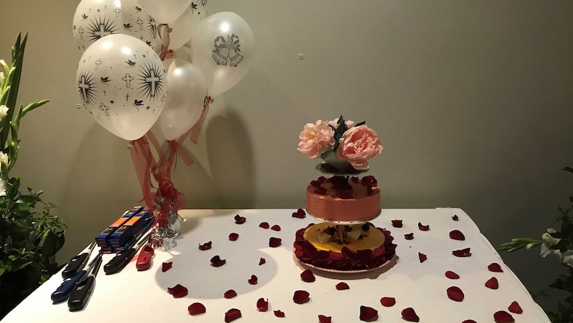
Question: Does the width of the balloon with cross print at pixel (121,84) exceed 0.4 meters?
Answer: No.

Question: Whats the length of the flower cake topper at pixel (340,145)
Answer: Measured end to end, the flower cake topper at pixel (340,145) is approximately 0.27 meters.

